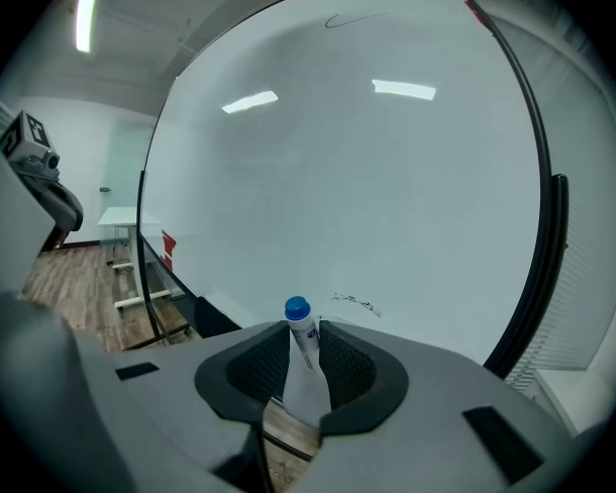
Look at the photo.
depth of the marker
No need to be exact. It may not be in the frame, in which case answer null.
Answer:
4 inches
For this image, determine the depth of the whiteboard at (372, 187). No need to be exact. It may not be in the frame, in which case answer null.
Answer:
5 inches
